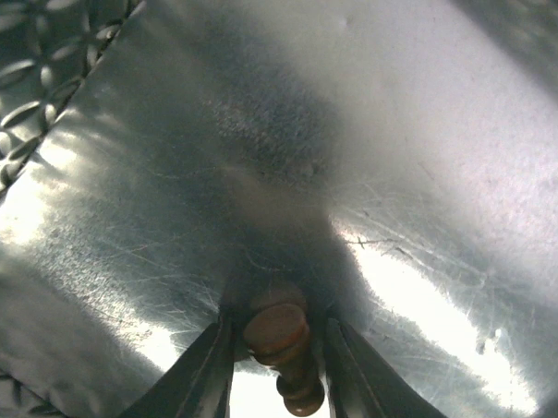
The spot at pixel (506, 280) is further than the spot at pixel (363, 394) by how much?

0.034 metres

How far into the scene is the spot at pixel (517, 377), counting from the camera?

0.101 metres

What's the distance from my viewpoint to the spot at pixel (532, 53)?

0.086 metres

